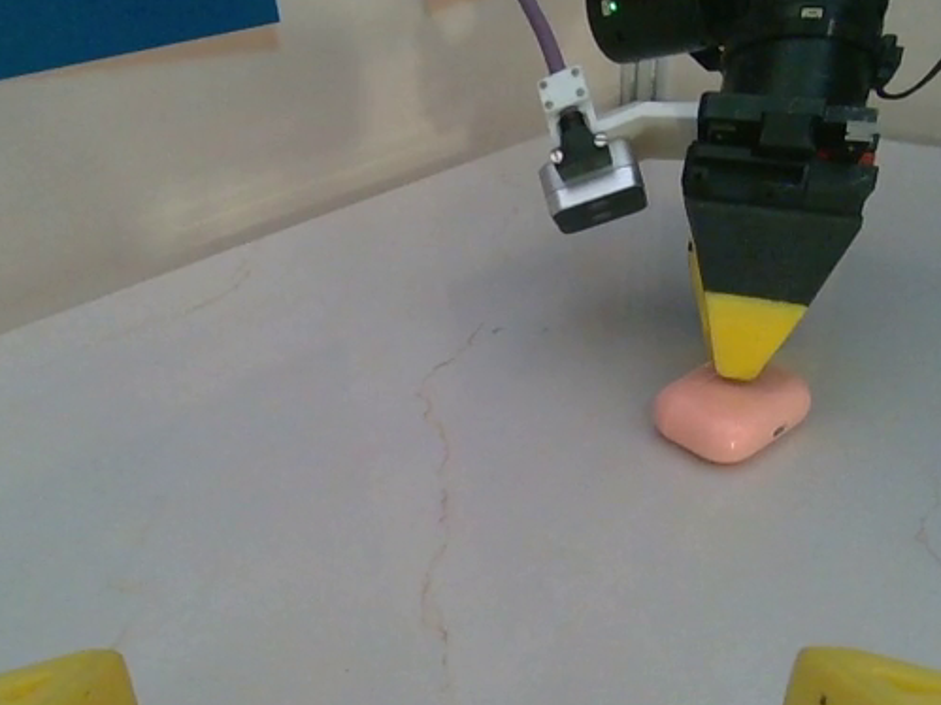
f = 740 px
How long does the pink case measure from end to end? -> 5.9 centimeters
How far away does the pink case sit from the point where this was shot? -> 28.0 centimeters
